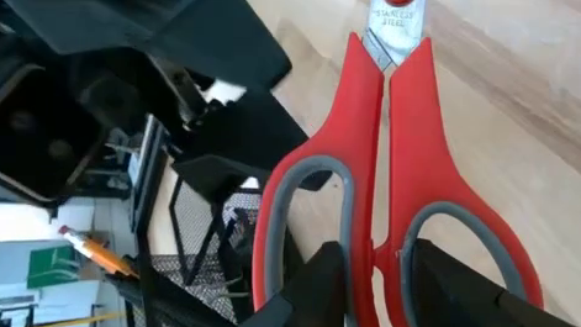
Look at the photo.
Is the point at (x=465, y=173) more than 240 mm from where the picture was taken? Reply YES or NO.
NO
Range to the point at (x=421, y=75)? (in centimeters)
10 cm
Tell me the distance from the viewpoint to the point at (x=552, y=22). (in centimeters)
15 cm
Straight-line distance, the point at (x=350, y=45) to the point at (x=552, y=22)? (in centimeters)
10 cm
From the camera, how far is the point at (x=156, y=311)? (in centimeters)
28 cm
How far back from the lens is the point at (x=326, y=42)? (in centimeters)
29 cm
